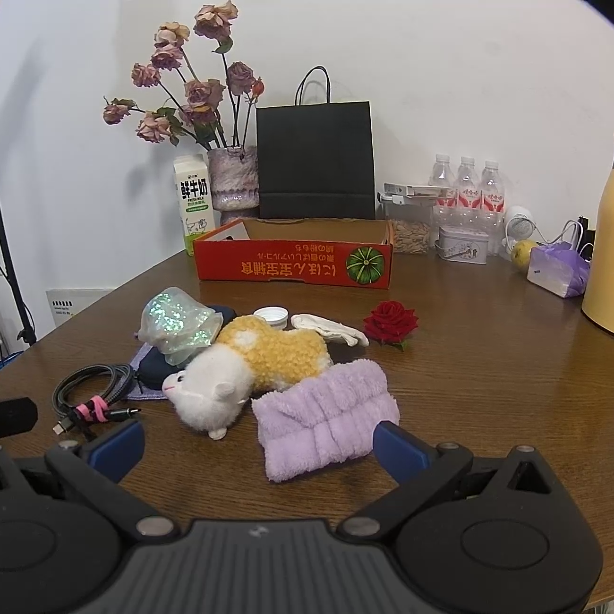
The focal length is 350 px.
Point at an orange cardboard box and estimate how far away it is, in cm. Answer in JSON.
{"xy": [333, 252], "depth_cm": 49.3}
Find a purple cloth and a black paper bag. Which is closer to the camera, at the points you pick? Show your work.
Purple cloth: pixel (312, 425), depth ≈ 20.7 cm
Black paper bag: pixel (315, 150), depth ≈ 63.3 cm
Compare the depths: 20.7 < 63.3
Answer: purple cloth
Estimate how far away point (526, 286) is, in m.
0.490
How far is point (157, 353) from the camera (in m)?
0.324
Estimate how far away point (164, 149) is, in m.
0.828
